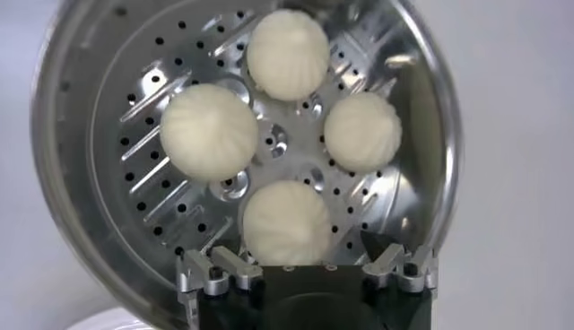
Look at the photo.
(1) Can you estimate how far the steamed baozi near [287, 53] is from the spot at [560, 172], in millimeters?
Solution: 483 mm
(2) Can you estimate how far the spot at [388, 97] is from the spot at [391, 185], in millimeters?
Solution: 84 mm
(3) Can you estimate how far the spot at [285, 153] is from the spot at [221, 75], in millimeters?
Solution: 89 mm
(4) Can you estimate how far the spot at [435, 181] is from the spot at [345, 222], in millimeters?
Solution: 88 mm
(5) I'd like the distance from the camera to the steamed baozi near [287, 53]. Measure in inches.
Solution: 9.0 in
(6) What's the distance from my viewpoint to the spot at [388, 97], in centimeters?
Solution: 28.0 cm
